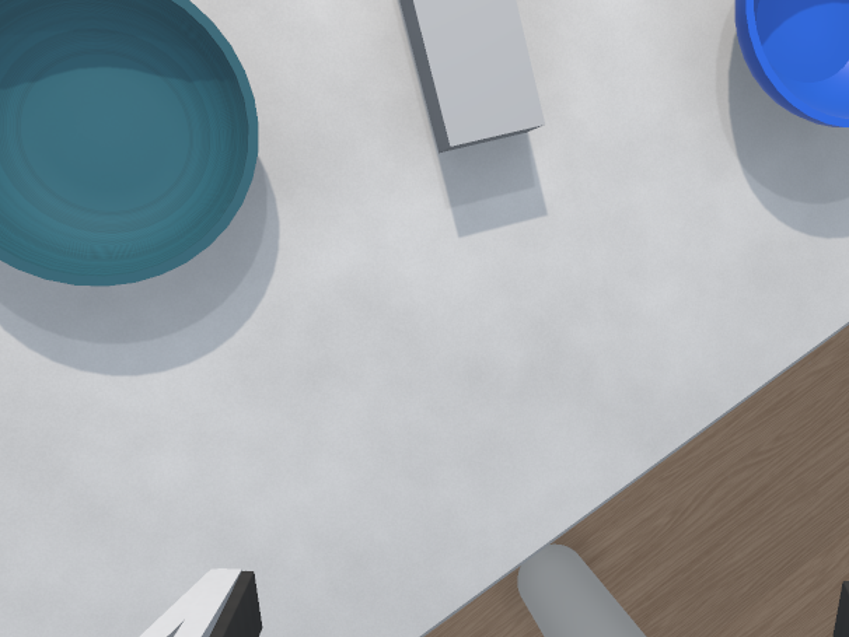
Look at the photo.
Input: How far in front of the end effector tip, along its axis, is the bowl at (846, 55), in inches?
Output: 10.7 inches
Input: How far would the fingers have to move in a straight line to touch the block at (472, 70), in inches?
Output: 8.4 inches
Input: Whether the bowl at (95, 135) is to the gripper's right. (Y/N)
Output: N
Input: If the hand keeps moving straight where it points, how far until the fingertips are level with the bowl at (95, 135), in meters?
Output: 0.193 meters
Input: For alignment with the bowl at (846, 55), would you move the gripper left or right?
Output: right
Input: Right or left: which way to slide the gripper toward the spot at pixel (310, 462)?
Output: left
